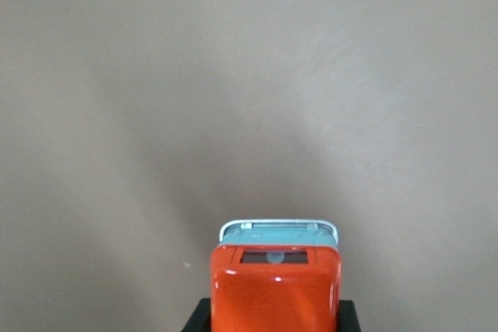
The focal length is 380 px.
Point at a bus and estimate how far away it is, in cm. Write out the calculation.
Pixel: (274, 268)
Edges: (211, 317), (336, 317)
Apparent size = 336 - 211 = 125 px
True size ≈ 4.3 cm
Depth = focal length · true size / apparent size = 380 · 4.3 / 125 = 13.1 cm
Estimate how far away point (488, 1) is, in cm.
25.1
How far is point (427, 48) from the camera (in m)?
0.254
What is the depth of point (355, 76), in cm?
25.7
